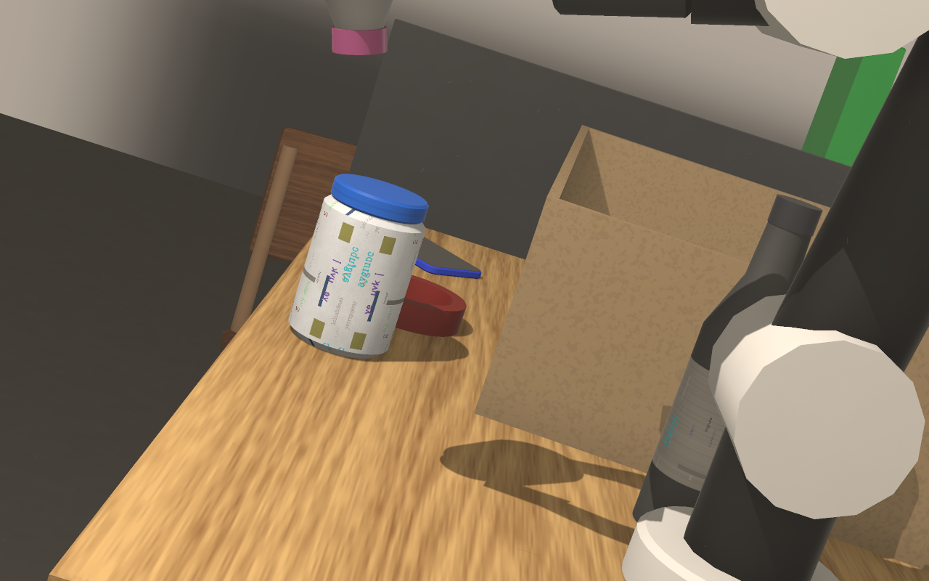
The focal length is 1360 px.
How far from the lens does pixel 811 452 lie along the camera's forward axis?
28.39 inches

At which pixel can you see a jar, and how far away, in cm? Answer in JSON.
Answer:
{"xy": [358, 266], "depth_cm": 100.9}

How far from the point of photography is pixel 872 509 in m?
0.98

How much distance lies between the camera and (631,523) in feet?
2.92

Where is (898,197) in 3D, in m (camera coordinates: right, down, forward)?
(0.227, -0.048, 0.709)

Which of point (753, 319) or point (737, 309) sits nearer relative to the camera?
point (753, 319)

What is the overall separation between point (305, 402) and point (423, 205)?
7.74 inches

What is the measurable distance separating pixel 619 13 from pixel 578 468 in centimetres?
37.4

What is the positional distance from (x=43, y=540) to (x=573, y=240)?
1.82m

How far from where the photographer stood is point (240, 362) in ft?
3.11

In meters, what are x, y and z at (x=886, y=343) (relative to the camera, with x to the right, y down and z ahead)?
(0.225, 0.028, 0.724)

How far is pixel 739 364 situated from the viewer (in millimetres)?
752

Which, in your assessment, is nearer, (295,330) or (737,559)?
(737,559)

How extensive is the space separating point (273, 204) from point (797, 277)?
1775 millimetres

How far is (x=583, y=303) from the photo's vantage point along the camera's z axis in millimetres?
973

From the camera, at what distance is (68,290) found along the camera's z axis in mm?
3868

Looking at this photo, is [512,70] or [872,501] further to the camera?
[512,70]

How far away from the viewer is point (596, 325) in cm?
97.6
